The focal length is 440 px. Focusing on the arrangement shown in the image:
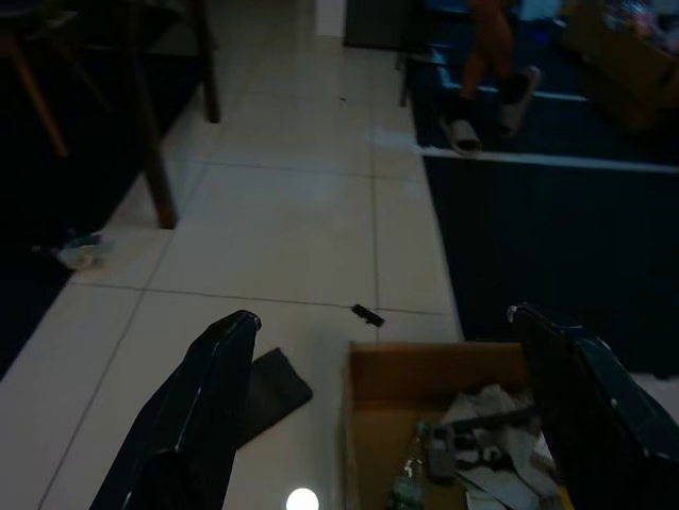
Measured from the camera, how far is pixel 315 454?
0.782 m

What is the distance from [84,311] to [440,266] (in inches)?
32.83

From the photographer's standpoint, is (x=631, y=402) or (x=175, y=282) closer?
(x=631, y=402)

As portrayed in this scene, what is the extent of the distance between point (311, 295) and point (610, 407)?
3.139 feet

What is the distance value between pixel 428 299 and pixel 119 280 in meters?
0.721

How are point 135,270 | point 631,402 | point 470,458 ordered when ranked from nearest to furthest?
point 631,402 → point 470,458 → point 135,270

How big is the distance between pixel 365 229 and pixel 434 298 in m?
0.278

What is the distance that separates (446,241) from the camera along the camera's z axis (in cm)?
118.5

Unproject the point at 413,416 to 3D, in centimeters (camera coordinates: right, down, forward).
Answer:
(14.1, 30.8, 82.4)

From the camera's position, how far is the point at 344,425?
2.260 feet

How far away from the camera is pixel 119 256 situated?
41.42 inches

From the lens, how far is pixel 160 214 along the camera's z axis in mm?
1090

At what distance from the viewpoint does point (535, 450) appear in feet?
2.385

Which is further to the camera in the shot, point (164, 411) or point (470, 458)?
point (470, 458)

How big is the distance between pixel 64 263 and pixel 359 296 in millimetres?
666

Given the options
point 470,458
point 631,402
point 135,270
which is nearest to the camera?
point 631,402

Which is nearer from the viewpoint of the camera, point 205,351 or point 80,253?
point 205,351

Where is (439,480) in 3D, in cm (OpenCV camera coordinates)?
(17.1, 38.9, 74.5)

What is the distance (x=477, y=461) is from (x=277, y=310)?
0.503 metres

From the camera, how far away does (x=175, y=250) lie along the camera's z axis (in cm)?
108.1

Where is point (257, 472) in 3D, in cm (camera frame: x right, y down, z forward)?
(-14.3, 37.7, 75.4)

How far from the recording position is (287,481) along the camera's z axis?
747 millimetres

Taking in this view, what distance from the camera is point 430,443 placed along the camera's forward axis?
2.533ft
